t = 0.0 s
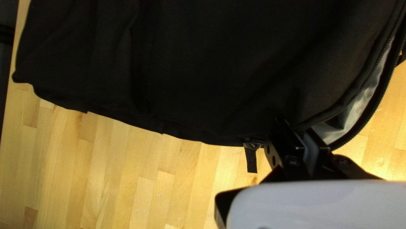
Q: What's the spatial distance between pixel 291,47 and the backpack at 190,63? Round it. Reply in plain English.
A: Approximately 0.07m.
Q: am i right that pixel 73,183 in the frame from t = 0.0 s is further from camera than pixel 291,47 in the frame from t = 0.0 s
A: yes
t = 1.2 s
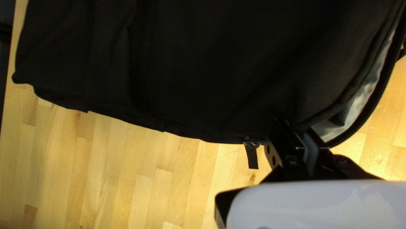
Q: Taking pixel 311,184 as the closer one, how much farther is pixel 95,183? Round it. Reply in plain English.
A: It's 0.27m deeper.
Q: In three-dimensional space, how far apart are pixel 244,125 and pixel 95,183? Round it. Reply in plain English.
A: approx 0.29m
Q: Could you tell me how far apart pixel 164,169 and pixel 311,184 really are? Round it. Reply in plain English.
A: I get 0.27m.
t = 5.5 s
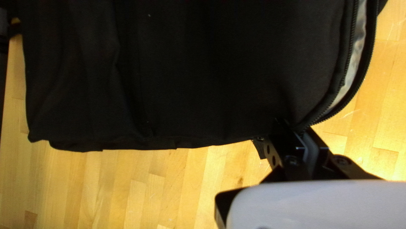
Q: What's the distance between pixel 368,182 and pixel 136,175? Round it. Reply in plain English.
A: It's about 0.32m.
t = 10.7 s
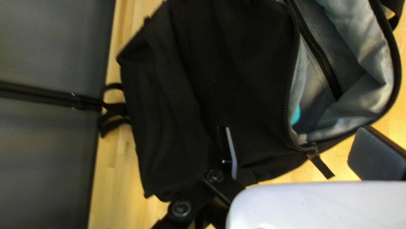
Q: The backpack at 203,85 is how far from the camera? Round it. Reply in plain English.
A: I'd say 0.29m.
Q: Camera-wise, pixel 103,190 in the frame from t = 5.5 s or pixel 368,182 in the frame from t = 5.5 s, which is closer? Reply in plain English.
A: Pixel 368,182 in the frame from t = 5.5 s, by the look of it.
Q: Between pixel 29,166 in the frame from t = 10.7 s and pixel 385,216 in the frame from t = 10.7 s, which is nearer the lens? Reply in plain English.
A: It looks like pixel 385,216 in the frame from t = 10.7 s is nearer.
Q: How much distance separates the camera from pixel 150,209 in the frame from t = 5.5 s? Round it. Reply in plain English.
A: The camera is 0.35m from pixel 150,209 in the frame from t = 5.5 s.
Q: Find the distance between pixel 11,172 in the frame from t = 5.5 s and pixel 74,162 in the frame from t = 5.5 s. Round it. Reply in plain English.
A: It comes to 0.14m.
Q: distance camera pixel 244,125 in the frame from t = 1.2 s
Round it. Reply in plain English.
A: It's about 0.17m away.
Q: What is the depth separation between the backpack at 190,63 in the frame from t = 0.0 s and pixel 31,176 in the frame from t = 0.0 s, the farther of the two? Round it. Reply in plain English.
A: Roughly 0.21m farther from the camera.
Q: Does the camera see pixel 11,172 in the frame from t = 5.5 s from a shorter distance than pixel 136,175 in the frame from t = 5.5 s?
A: no
